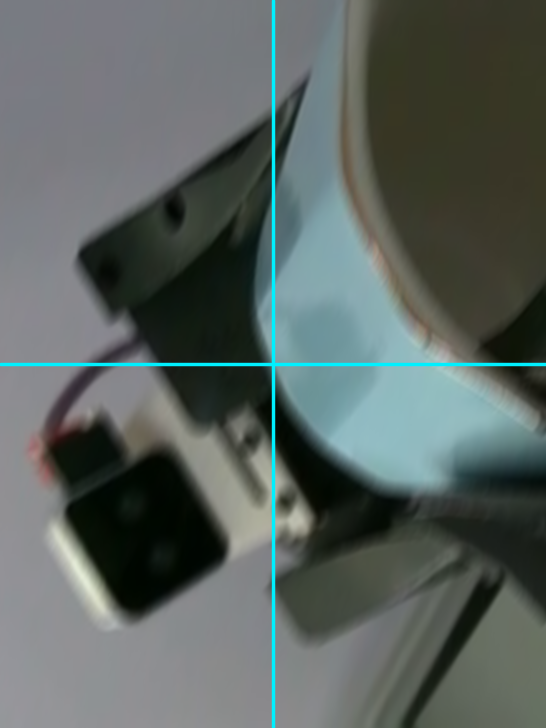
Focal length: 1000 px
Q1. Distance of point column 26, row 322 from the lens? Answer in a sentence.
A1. From where the picture was taken, point column 26, row 322 is about 76.7 cm away.

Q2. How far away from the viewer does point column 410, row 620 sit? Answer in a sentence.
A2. Relative to the camera, point column 410, row 620 sits at a depth of 95.0 cm.

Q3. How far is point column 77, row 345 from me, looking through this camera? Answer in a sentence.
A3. The camera is separated from point column 77, row 345 by 78.2 cm.

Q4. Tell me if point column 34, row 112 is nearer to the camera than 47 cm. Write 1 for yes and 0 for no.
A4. 0

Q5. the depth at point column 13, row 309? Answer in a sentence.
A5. The z-distance from the camera to point column 13, row 309 is 76.1 cm.

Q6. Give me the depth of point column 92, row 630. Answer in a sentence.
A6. From the lens, point column 92, row 630 is about 83.7 cm away.

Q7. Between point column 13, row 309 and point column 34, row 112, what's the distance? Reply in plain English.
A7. Straight-line distance, point column 13, row 309 to point column 34, row 112: 14.5 cm.

